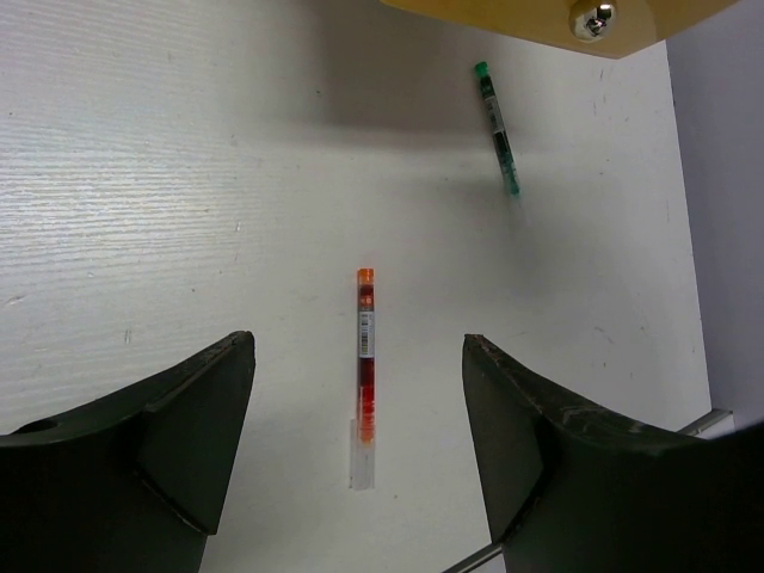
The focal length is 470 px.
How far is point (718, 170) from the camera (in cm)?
58.9
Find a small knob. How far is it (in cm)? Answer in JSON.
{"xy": [585, 26], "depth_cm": 23.7}
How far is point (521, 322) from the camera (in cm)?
39.9
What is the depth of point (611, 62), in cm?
50.9
